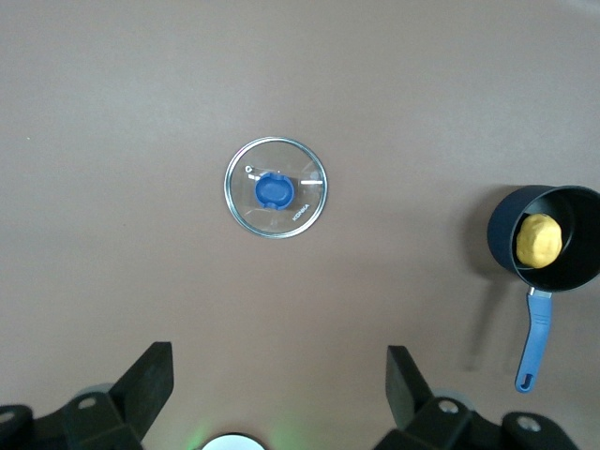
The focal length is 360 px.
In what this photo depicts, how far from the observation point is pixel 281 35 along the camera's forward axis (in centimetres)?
57.3

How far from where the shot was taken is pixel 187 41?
573 mm

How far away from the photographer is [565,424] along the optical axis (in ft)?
2.337

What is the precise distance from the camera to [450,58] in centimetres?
58.3

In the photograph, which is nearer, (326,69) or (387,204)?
(326,69)

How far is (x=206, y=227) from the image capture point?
630 mm

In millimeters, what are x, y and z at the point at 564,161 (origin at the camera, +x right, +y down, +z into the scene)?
(448, -115, 616)

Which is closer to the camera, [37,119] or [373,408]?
[37,119]

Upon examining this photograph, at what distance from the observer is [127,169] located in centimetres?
60.9

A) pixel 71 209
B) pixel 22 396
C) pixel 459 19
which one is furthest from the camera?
pixel 22 396

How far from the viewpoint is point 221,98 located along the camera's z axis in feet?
1.936

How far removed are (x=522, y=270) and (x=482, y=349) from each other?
0.553 feet

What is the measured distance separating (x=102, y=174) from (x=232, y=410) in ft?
1.619

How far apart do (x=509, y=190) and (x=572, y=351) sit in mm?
340

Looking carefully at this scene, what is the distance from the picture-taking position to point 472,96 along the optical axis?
0.595 m

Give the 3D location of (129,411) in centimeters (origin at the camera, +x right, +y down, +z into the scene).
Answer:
(-5.5, 5.8, 11.5)

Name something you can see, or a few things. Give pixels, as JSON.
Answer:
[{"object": "glass lid", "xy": [276, 187]}]

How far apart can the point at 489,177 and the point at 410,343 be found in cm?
33.0
